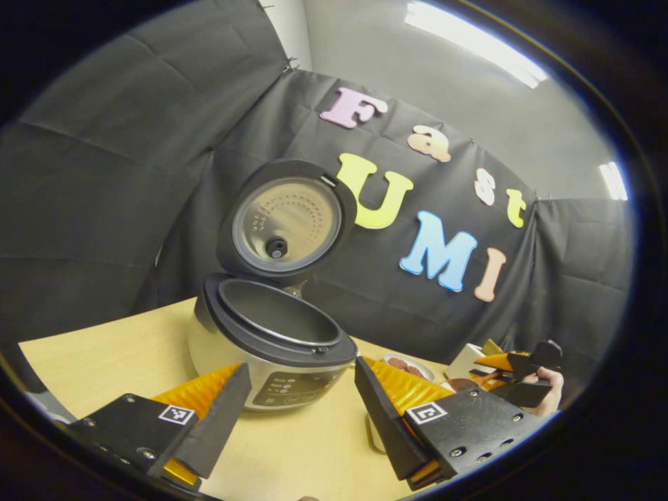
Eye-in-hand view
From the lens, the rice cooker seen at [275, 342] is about 21.0 centimetres away.
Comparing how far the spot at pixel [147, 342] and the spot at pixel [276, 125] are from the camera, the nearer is the spot at pixel [147, 342].
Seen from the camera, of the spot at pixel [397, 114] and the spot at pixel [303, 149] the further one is the spot at pixel [397, 114].
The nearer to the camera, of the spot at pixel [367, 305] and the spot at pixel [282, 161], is the spot at pixel [282, 161].
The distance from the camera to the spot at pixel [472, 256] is 99.3 centimetres.
